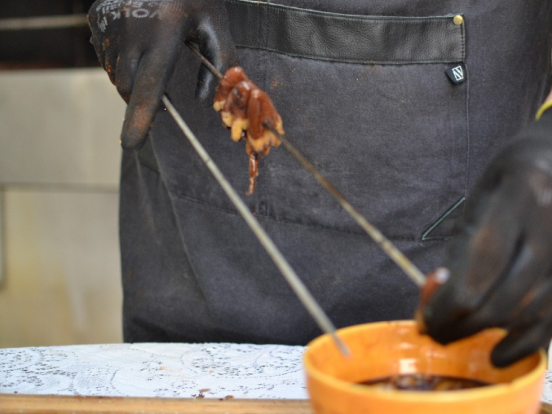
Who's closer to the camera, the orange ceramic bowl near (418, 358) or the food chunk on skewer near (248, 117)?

The orange ceramic bowl

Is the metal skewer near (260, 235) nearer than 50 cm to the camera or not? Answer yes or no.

No

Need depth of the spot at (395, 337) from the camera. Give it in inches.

30.2 in

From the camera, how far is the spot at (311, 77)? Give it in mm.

1013 mm

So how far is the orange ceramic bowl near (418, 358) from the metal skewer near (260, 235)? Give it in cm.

14.8 cm

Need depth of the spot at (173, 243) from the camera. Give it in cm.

111.3 cm

